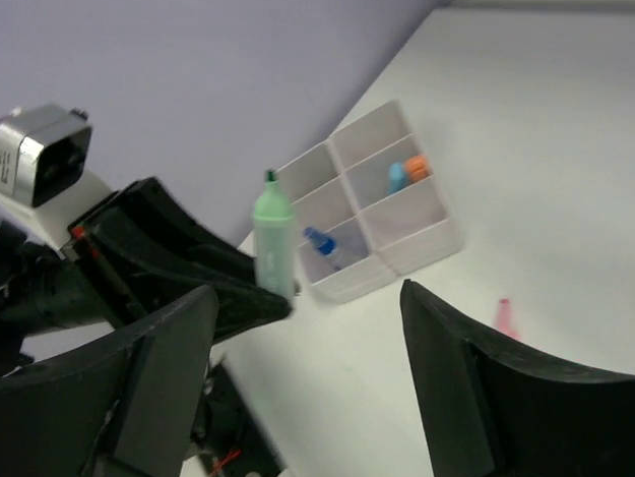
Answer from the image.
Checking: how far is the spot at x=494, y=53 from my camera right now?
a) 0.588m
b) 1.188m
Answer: a
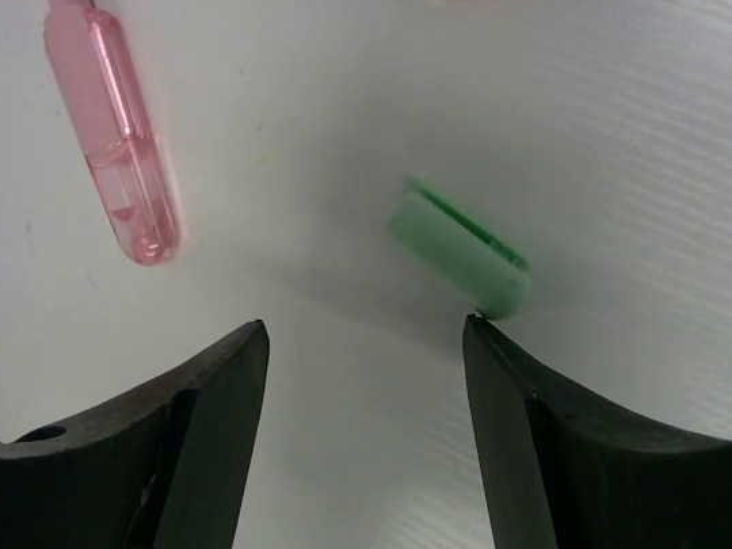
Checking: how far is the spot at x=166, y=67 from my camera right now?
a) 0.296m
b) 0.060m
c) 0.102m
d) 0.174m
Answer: d
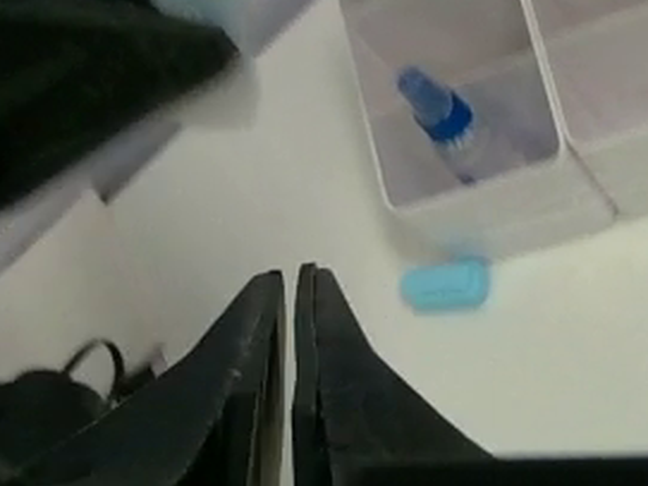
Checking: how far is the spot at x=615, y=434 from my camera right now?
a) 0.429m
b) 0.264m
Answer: a
